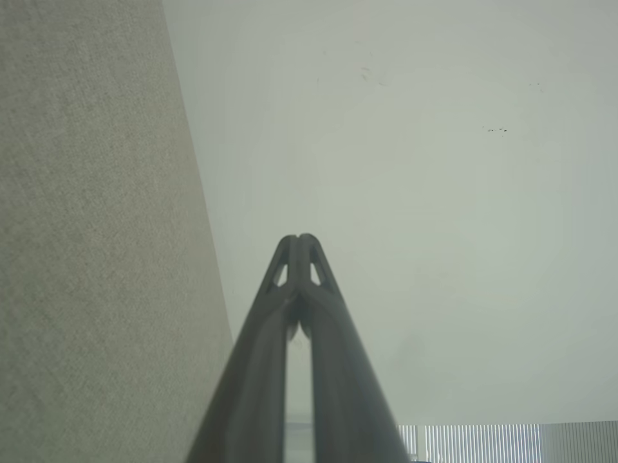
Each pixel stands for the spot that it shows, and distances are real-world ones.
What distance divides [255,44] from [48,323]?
0.474 metres

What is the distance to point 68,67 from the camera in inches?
6.78

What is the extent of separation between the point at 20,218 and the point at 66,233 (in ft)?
0.099

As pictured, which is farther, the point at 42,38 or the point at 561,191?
the point at 561,191

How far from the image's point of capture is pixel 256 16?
18.19 inches

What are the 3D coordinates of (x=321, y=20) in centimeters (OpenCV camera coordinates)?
(1.9, -32.5, 46.6)

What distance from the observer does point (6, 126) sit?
13.8 centimetres

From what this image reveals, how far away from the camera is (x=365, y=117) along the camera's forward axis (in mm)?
551

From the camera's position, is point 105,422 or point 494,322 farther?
point 494,322

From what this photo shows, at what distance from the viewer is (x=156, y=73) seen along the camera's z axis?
274mm

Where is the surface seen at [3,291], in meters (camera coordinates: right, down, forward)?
(-0.142, 0.028, 0.141)

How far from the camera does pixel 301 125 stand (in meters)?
0.559

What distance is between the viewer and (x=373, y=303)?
832 mm

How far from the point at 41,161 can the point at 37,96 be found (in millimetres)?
33

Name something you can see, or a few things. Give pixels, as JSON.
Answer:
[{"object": "pale slatted strip", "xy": [479, 444]}]

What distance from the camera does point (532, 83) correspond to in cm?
51.2

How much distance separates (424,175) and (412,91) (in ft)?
0.547

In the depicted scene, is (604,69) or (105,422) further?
(604,69)
